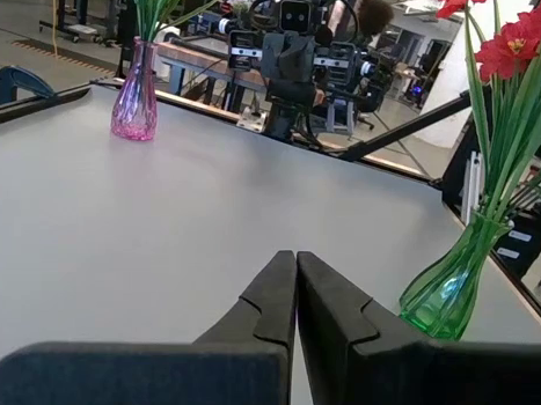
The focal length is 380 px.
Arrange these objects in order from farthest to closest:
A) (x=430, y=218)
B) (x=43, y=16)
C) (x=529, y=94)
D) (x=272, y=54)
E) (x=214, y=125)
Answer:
(x=43, y=16) → (x=214, y=125) → (x=430, y=218) → (x=272, y=54) → (x=529, y=94)

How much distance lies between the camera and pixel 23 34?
4.929 m

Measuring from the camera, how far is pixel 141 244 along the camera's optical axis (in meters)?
0.361

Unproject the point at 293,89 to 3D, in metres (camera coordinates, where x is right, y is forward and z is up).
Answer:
(0.042, 0.690, 0.207)

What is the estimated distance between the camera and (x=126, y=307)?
0.945 ft

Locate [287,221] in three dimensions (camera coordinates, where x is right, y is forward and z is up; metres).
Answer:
(0.022, 0.483, -0.024)

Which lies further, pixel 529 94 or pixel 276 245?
pixel 276 245

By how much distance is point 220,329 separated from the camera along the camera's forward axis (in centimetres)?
6.3

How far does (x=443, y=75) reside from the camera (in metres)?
4.762

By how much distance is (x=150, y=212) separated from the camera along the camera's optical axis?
41.3 cm

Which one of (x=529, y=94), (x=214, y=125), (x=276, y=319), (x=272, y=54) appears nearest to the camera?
(x=276, y=319)

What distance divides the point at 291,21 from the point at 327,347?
0.558 meters

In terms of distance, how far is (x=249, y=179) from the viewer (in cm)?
56.3

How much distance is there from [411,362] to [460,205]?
0.780m

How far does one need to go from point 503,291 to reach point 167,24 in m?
0.591

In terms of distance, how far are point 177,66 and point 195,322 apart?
5.802 ft

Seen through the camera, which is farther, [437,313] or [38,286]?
[437,313]

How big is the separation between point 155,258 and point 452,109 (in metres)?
0.608

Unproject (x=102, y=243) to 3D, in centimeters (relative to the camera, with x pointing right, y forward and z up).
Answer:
(-15.6, 34.4, -3.8)

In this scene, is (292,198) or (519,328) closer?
(519,328)

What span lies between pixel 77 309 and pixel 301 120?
22.56 inches

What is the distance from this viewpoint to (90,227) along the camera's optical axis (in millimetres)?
361

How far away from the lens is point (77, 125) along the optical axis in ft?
1.845
